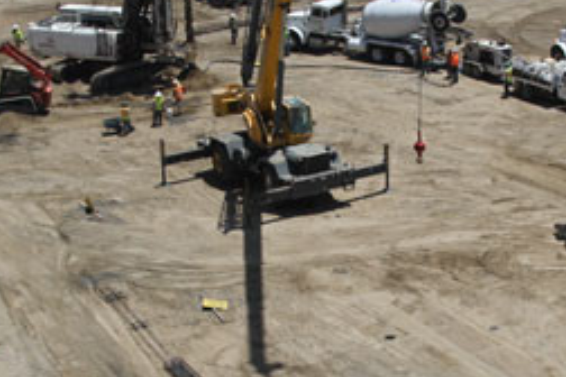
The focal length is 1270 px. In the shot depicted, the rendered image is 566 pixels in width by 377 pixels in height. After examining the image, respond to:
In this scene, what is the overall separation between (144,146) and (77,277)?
30.4 feet

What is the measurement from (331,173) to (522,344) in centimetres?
867

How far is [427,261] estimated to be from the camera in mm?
29868

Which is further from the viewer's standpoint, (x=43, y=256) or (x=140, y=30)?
(x=140, y=30)

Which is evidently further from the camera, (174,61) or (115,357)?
(174,61)

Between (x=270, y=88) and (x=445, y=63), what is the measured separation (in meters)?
12.7

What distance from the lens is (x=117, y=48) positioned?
144ft

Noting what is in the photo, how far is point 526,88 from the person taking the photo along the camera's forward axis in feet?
137

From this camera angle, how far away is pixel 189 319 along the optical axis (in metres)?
27.4

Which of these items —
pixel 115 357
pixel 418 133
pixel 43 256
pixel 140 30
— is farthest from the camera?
pixel 140 30

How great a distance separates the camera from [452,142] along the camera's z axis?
37794mm

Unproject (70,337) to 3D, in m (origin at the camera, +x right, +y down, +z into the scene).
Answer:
(-4.44, 3.13, 26.76)

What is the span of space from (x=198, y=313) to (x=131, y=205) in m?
6.93

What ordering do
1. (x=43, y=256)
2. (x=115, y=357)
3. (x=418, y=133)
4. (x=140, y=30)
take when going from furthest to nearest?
(x=140, y=30) > (x=418, y=133) > (x=43, y=256) > (x=115, y=357)

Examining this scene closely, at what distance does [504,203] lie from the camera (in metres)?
33.3

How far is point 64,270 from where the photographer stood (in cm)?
3009

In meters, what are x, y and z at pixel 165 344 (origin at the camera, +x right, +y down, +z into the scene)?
(-2.44, 3.23, 26.40)

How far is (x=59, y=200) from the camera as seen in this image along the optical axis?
34.3 m

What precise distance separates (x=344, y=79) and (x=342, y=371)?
20.6 metres

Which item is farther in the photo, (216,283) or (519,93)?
(519,93)

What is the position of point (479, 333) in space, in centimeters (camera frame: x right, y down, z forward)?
(410, 303, 2635)

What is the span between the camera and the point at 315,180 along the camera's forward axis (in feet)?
107

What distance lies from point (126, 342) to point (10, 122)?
1625 cm
